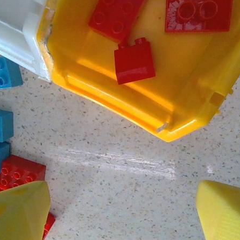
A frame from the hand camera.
**Question:** Quick one: is the yellow bin near <108, 86> leftward of the tool tip? Reply YES or NO.
**Answer:** YES

**Question:** Relative to my gripper, is the red brick near <16, 172> on the left or the right?
**Answer:** left

**Question:** Distance the end effector must still advance to draw even with the yellow bin near <108, 86> (centimetres)?
**Answer:** 9.8

**Question:** How far ahead of the fingertips, in the direction they point, is the red brick near <16, 172> (centimetres)?
**Answer:** 11.8

**Question:** If I want the jaws centered on the yellow bin near <108, 86> vertically in the wrist view, how far up or down do I go (centimetres)? Positive means down.
**Answer:** -1.4

